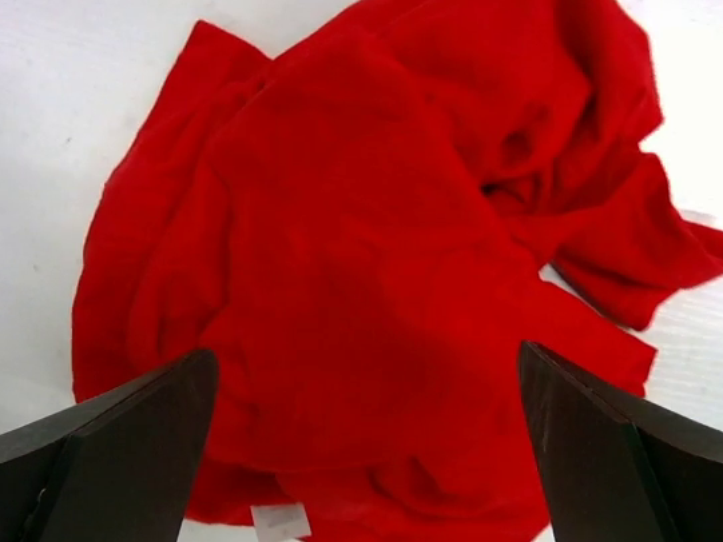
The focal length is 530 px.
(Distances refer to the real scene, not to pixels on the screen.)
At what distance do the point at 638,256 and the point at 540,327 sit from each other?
0.172ft

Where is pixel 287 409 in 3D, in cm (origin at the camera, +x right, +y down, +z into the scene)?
(-3.2, 6.0, 22.9)

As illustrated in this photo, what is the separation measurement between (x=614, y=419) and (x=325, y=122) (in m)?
0.153

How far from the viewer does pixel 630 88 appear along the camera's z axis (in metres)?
0.197

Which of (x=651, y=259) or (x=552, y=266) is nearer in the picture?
(x=651, y=259)

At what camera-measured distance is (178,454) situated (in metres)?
0.122

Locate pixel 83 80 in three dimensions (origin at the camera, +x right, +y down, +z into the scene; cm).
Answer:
(-13.6, -9.3, 26.6)

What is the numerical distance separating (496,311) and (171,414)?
131 mm

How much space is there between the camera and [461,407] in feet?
0.679

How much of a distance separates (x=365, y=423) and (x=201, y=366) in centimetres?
9.6

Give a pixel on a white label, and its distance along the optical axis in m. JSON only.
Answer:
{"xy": [279, 523], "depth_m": 0.256}

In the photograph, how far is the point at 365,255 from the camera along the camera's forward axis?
0.201m

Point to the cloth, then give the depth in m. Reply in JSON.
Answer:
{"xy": [356, 259], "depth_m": 0.203}

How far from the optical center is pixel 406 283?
0.198 m

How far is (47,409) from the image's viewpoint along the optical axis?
0.288m

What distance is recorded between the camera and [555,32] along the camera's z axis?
0.202 m

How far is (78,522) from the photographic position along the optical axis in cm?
8.4

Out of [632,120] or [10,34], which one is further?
[10,34]

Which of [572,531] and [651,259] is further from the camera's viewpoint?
[651,259]
